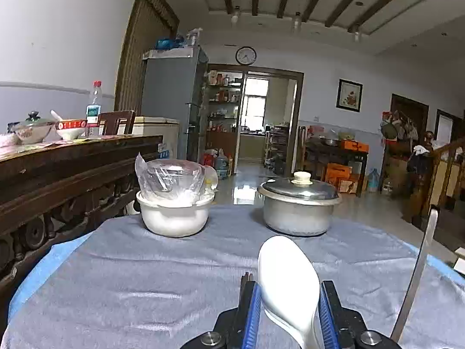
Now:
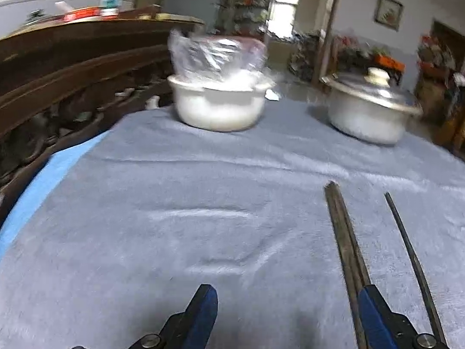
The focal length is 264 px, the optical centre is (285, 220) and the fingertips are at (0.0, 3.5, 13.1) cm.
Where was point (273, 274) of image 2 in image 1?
[188, 332]
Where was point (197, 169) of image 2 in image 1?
[152, 266]
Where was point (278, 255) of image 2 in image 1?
[194, 321]
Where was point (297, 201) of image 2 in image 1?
[217, 288]
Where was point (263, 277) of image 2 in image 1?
[182, 333]
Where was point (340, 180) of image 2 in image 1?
[256, 271]
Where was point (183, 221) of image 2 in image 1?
[139, 299]
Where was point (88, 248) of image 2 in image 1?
[78, 310]
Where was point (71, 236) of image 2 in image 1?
[67, 303]
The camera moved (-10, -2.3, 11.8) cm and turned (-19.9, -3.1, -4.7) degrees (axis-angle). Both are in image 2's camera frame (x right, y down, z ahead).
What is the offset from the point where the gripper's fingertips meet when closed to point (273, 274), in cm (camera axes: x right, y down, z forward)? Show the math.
Same point in image 1: (188, 332)
Lens distortion: too large to triangulate
Depth by eye ≈ 20.9 cm
Right of the camera = (x - centre x) · depth / focal length = (273 - 285) · 20.9 / 264 = -0.9 cm
Down from the camera = (y - centre y) · depth / focal length = (274 - 220) · 20.9 / 264 = 4.3 cm
From the fingertips = (right, down, depth) - fingertips = (-0.9, 4.3, 20.9) - (0.0, 3.5, 13.1) = (-0.9, 0.8, 7.8) cm
If I closed now, would that point be between the fingertips? no
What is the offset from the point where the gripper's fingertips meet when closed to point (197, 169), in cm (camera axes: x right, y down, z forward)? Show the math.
Same point in image 1: (152, 266)
Lens distortion: too large to triangulate
Depth by eye ≈ 31.0 cm
Right of the camera ≈ -11.0 cm
Down from the camera ≈ -6.4 cm
From the fingertips = (right, down, depth) - fingertips = (-11.0, -6.4, 31.0) - (0.0, 3.5, 13.1) = (-11.0, -9.9, 17.9) cm
If I closed now, would that point be between the fingertips? no
